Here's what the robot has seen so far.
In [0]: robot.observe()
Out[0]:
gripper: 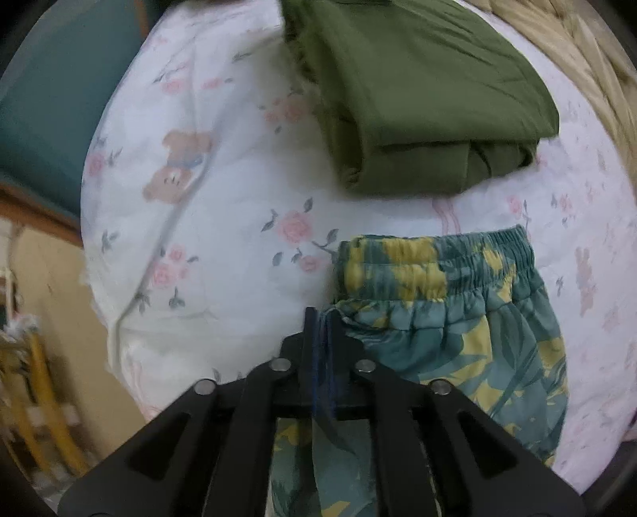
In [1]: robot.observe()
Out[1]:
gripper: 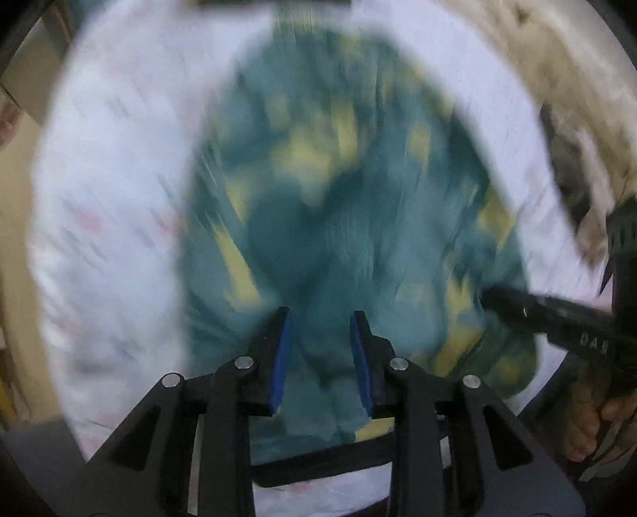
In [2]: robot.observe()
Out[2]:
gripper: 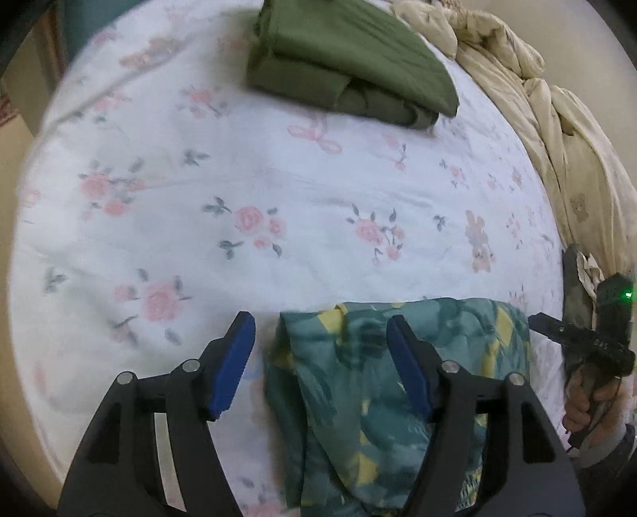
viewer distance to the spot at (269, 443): 10.8 cm
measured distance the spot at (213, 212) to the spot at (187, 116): 8.9 cm
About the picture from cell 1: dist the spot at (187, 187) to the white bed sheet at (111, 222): 6.2 cm
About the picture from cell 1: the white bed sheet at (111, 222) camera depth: 12.2 cm
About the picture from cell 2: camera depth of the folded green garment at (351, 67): 17.1 cm
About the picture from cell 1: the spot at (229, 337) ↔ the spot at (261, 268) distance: 4.4 cm
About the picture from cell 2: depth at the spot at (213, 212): 13.6 cm
